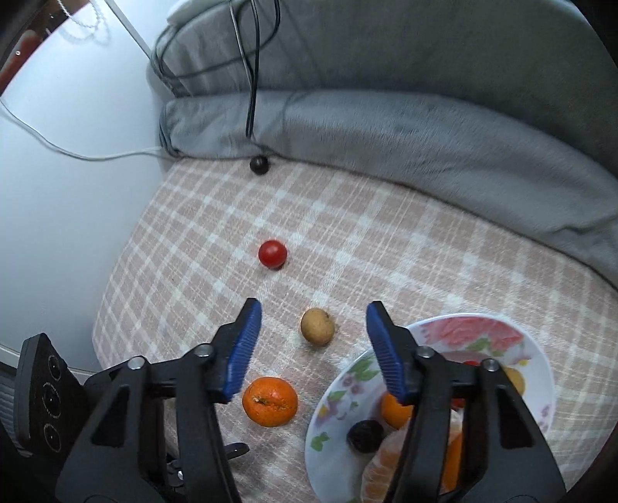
Query: what depth is pixel (x=143, y=312) at
Give it in inches. Digits only.
Result: 9.7
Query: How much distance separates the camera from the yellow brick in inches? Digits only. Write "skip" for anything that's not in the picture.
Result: skip
Query: is the camera less than 14 inches away from the small brown fruit
True or false? Write "skip" for anything that's not in the picture.
Result: True.
Query: From the camera, how far is pixel (x=260, y=409) in inches? Digits only.
Result: 5.2
